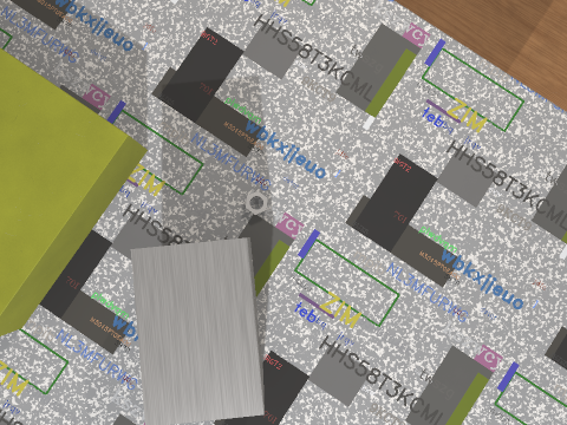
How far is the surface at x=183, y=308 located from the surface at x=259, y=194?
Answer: 11.3 cm
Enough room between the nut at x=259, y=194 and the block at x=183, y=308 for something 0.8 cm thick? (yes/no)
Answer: yes
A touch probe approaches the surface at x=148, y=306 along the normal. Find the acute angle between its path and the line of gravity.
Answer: 0 deg
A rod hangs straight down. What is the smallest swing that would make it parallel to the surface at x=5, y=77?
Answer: 90 deg
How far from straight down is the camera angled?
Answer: 4 deg
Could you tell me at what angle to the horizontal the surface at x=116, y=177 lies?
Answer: 90 deg
